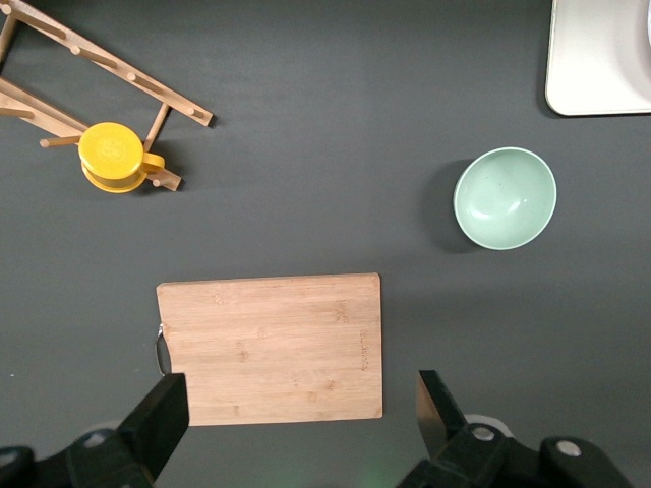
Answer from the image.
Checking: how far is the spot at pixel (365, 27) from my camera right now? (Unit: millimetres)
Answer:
517 mm
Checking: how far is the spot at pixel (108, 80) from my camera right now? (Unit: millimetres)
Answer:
529 mm
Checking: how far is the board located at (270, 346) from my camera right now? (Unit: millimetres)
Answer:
599 mm
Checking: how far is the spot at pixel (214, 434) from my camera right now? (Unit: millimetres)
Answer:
647 mm
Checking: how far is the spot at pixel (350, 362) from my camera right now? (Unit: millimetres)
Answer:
605 mm
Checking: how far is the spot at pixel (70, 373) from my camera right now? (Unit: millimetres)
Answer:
623 mm
